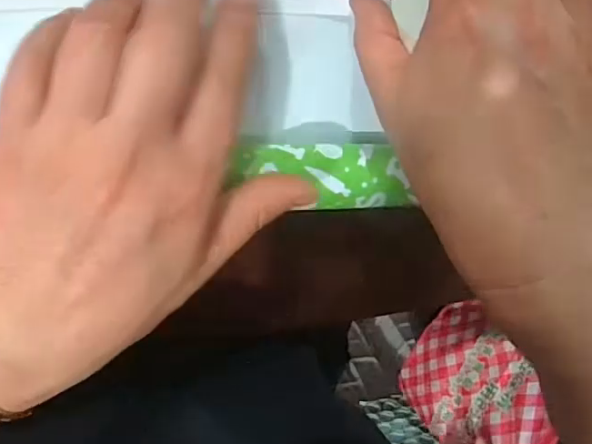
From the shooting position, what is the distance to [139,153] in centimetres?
15.7

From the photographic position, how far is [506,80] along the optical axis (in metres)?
0.157

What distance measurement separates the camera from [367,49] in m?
0.206

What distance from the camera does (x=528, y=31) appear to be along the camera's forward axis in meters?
0.153

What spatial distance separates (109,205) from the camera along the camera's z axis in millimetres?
155

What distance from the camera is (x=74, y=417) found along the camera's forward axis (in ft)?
0.794
